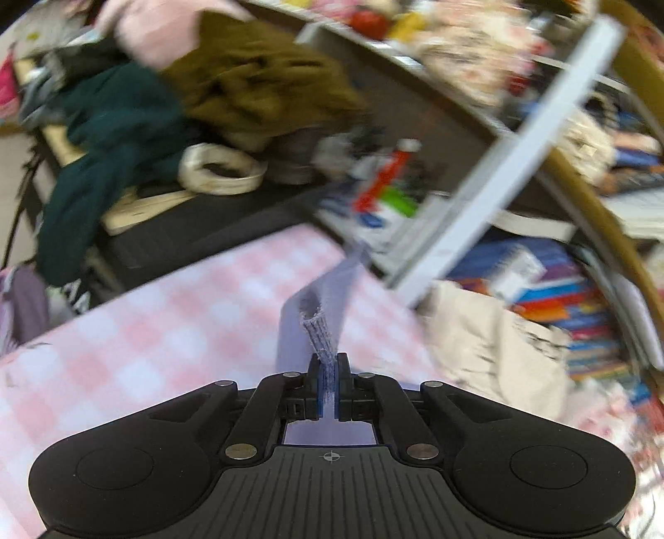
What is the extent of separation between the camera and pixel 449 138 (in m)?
0.574

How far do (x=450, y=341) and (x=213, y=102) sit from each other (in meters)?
0.413

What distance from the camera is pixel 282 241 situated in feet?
1.277

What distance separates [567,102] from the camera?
267 millimetres

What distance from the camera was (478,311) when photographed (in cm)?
39.7

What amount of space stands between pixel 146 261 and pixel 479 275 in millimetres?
451

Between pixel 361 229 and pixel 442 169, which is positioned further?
pixel 442 169

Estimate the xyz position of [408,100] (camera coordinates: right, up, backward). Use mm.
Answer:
(168, 416, -591)

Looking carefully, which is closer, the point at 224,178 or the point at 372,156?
the point at 224,178

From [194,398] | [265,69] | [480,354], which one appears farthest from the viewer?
[480,354]

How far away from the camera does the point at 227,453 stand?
57 mm

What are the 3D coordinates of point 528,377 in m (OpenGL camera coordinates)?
(0.302, -0.143, -0.397)

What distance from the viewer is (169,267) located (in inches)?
9.98

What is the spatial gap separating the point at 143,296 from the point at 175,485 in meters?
0.210

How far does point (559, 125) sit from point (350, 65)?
493 millimetres

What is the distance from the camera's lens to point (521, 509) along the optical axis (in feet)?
0.119

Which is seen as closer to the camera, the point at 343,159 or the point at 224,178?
the point at 224,178

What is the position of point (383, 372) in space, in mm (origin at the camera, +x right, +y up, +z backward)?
(53, -92, -314)

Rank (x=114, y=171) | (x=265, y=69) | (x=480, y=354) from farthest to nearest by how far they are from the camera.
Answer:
(x=480, y=354)
(x=265, y=69)
(x=114, y=171)

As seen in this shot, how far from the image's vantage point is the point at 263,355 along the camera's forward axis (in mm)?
246

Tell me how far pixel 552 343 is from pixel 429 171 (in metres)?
0.408

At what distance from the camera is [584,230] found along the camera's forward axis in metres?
0.411

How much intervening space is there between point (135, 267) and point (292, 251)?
7.91 inches
